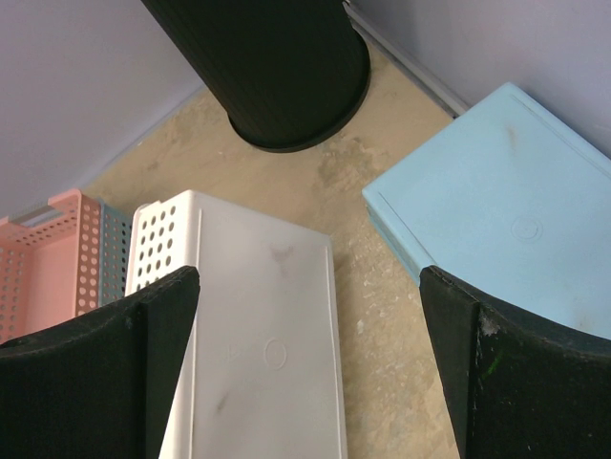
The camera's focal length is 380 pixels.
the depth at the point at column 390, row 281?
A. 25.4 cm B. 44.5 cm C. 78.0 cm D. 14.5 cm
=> B.
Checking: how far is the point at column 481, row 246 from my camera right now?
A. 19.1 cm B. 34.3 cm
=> B.
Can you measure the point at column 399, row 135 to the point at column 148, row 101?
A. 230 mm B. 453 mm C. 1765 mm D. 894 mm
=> B.
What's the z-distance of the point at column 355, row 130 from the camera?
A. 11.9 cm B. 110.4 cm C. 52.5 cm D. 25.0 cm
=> C.
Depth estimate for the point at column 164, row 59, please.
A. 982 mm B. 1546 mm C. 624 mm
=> C.
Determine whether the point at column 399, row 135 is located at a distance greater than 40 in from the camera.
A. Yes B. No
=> B.
